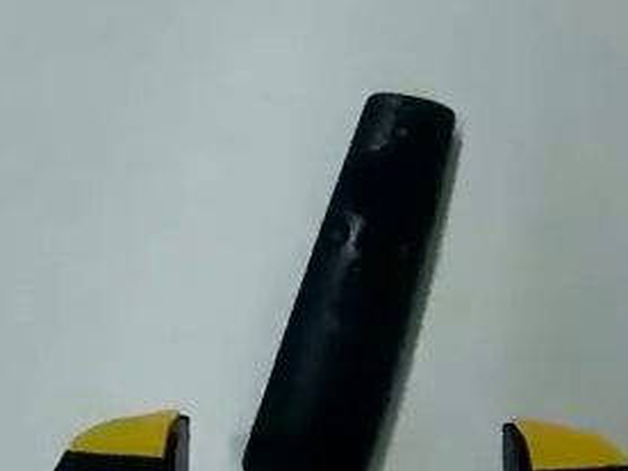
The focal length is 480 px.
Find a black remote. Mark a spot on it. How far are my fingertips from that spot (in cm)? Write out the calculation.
Where the fingertips would meet: pixel (339, 365), depth ≈ 12.4 cm
Black remote: pixel (328, 394), depth ≈ 14.4 cm
Forward = object depth − fingertip depth = 14.4 − 12.4 = 2.0 cm
Right of the fingertips ≈ -0.4 cm
Down from the fingertips ≈ 1.8 cm
Total distance = √(forward² + right² + down²) = √(2.0² + (-0.4)² + 1.8²) = 2.7 cm
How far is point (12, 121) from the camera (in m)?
0.218
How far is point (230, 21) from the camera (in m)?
0.246
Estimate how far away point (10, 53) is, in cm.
24.6
